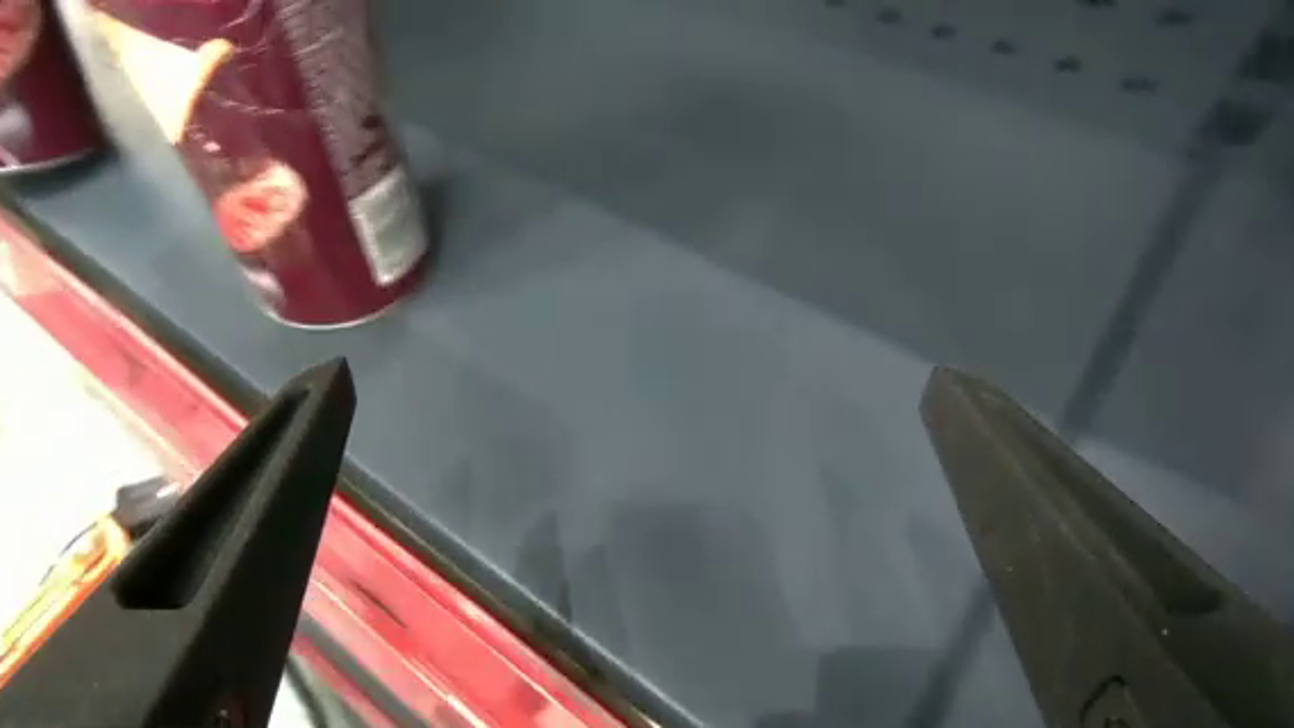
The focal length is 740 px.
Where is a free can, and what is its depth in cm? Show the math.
Pixel: (310, 169)
Edge pixels: (194, 179), (377, 74)
Size in pixels = √((377 - 194)² + (179 - 74)²) = 211 px
True size ≈ 6.0 cm
Depth = focal length · true size / size in pixels = 740 · 6.0 / 211 = 21.0 cm
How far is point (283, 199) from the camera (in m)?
0.212
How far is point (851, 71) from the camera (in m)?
0.324
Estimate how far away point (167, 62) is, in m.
0.179
